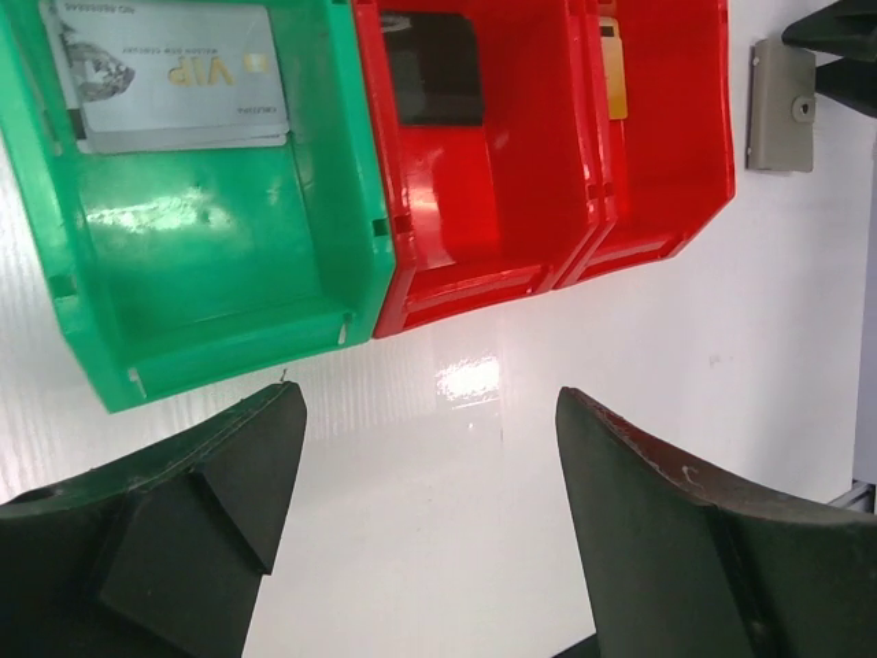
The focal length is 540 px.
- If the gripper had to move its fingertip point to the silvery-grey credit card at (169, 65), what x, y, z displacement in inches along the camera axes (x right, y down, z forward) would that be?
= (-4.6, -5.4, 3.4)
